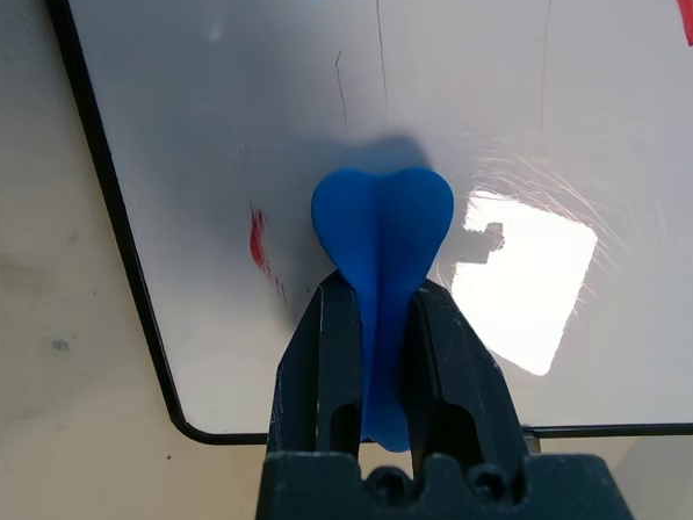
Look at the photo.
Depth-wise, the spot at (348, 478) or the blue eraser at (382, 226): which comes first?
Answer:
the spot at (348, 478)
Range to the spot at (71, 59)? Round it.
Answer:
approx. 10 centimetres
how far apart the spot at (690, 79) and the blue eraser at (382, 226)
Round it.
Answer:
approx. 8 centimetres
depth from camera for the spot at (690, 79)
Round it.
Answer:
approx. 11 centimetres
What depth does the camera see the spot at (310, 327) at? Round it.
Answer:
approx. 9 centimetres
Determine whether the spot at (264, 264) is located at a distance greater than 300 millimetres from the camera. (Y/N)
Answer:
N
